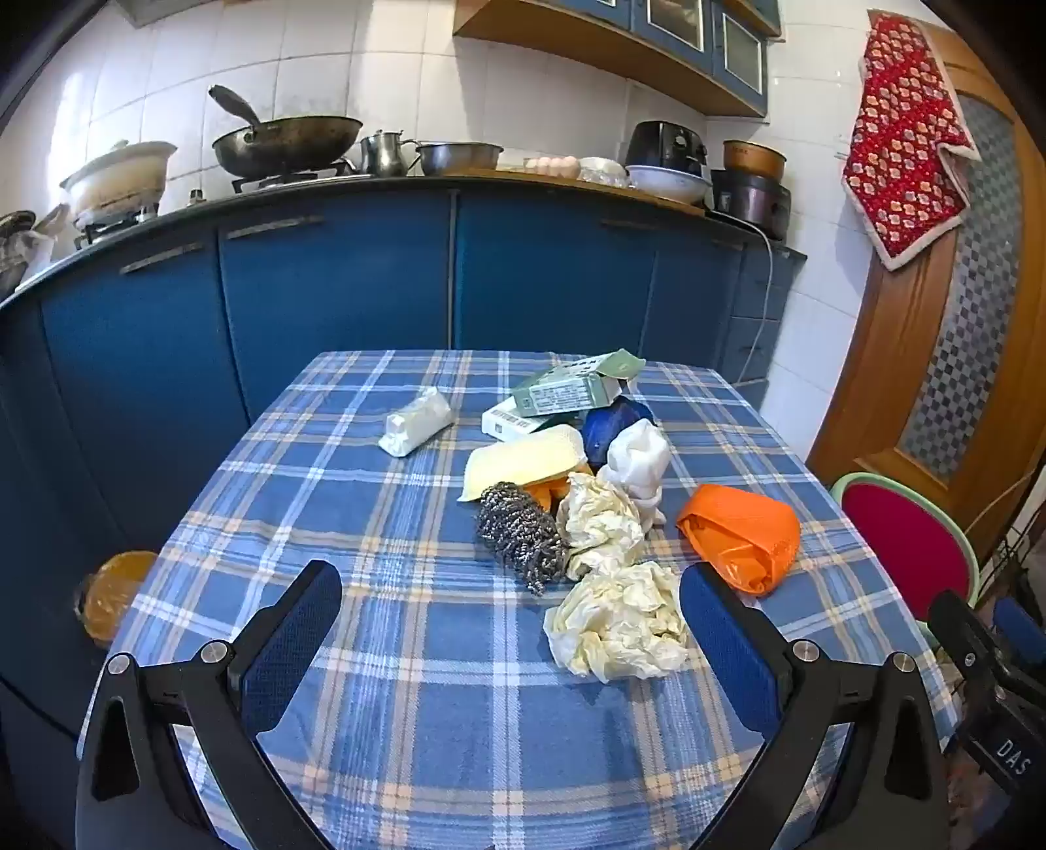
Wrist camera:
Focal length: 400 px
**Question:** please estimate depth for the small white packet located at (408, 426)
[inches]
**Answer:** 12.5 in

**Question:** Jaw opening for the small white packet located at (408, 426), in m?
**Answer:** 0.034 m

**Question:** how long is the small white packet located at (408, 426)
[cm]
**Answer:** 7.0 cm

